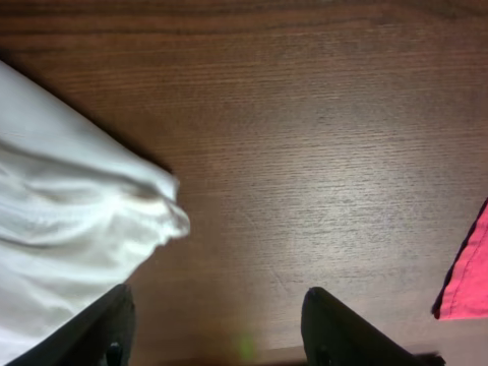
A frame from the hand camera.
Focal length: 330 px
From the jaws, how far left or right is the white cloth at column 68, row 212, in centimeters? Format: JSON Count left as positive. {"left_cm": 10.3}
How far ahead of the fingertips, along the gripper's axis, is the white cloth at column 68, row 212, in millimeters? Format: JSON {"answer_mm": 124}
